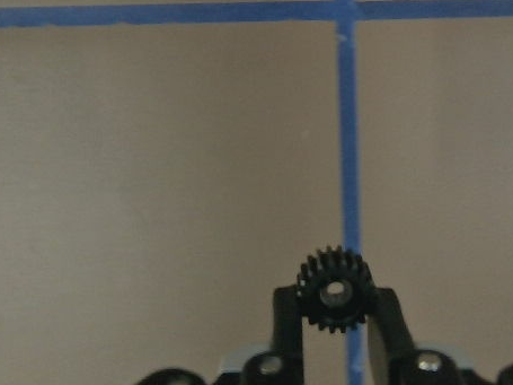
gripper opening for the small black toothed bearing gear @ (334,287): 2.1 centimetres.
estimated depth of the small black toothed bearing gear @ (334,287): 15.1 centimetres.
